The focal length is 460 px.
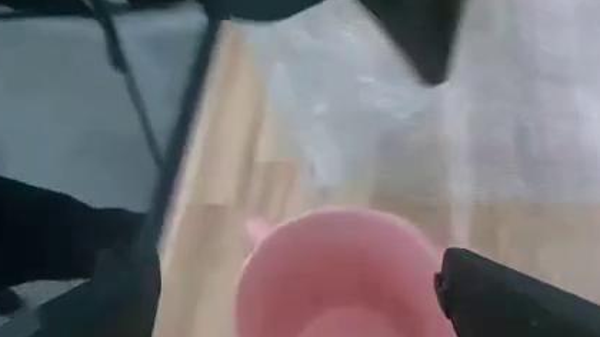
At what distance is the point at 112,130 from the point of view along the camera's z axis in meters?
1.376

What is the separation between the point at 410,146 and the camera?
326 mm

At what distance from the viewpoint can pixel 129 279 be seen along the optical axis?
0.083m

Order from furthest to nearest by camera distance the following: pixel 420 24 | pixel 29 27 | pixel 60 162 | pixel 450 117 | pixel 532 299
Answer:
pixel 29 27 → pixel 60 162 → pixel 450 117 → pixel 420 24 → pixel 532 299

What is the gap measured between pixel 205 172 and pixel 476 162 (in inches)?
7.29

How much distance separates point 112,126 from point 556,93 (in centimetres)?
129.8

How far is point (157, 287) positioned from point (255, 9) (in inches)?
4.75

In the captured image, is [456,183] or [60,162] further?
[60,162]

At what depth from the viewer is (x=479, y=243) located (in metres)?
0.280

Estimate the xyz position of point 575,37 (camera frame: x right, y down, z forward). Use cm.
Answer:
(19.8, -9.5, 36.0)

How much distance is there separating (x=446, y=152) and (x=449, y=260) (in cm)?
22.4

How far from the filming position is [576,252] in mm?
270

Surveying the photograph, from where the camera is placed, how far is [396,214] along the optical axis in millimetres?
298

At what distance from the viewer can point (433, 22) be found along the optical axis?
0.788 ft

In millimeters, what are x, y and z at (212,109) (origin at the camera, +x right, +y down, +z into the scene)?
(-72, -48, 372)

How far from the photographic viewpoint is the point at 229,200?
321mm

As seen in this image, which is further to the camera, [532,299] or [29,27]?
[29,27]

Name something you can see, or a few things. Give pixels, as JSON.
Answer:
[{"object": "mug", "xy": [340, 322]}]
